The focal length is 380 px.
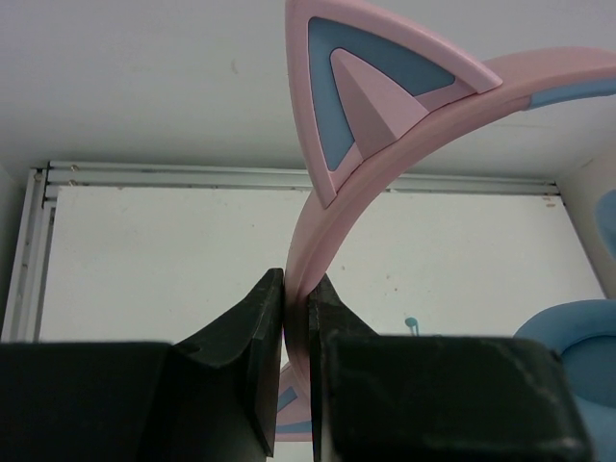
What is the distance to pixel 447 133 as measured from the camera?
0.315 ft

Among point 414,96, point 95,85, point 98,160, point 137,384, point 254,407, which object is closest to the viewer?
point 137,384

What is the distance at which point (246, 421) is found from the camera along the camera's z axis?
7.0cm

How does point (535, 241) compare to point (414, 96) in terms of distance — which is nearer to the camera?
point (414, 96)

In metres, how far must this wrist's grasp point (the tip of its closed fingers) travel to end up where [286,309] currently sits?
0.02

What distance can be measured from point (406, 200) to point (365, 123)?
0.72 meters

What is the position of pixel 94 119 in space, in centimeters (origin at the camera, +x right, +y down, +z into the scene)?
(-33.8, -17.6, 58.8)

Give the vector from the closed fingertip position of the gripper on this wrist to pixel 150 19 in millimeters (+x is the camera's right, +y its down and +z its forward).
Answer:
(-191, -279, 313)

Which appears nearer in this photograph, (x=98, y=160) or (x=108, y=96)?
(x=108, y=96)

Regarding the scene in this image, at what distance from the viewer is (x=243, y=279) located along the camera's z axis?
622 millimetres

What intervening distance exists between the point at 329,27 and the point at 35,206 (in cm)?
68.3

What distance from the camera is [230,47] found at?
0.52m

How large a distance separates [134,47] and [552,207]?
94.9cm

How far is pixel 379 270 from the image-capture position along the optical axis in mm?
701

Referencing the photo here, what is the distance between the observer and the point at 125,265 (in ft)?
1.91

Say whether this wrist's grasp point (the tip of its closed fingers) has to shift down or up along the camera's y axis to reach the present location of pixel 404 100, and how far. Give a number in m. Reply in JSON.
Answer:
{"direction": "up", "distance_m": 0.050}

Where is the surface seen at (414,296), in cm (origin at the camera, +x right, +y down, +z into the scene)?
(19.4, 12.0, 69.8)

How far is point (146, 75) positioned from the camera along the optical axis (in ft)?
1.74

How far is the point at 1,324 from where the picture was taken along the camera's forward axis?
0.54 meters

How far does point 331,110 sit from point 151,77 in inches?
20.80

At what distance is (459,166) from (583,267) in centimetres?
36.8

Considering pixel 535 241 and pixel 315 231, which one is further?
pixel 535 241

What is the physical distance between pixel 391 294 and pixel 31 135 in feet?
2.16

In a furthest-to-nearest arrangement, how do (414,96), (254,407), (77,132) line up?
(77,132)
(414,96)
(254,407)

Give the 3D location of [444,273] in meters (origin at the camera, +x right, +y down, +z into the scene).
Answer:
(0.264, 0.082, 0.738)

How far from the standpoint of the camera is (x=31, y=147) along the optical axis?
2.029 feet

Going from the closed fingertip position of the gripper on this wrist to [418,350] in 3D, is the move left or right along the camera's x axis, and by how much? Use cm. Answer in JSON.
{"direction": "right", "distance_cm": 1.6}
